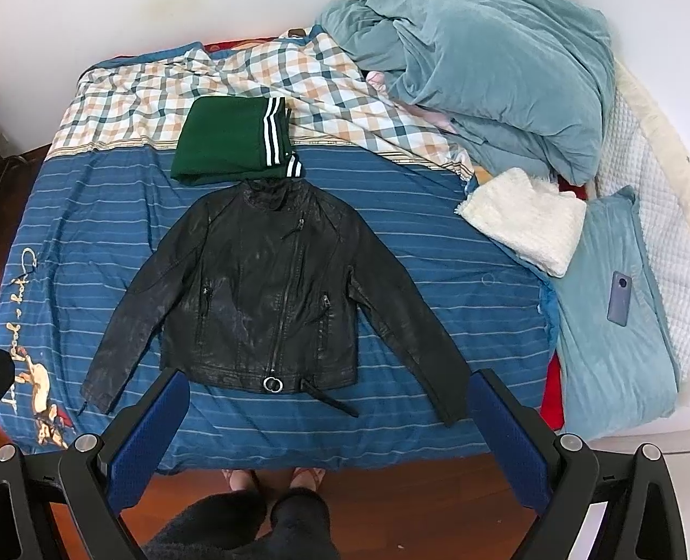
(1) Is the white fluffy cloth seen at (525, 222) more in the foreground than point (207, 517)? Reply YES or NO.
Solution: NO
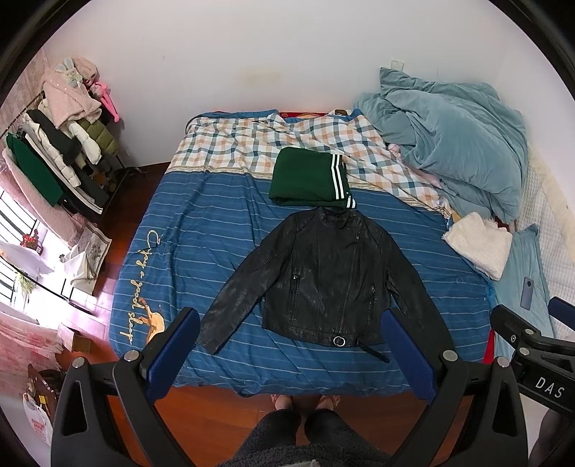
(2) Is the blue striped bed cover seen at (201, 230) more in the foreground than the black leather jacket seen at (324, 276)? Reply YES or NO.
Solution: NO
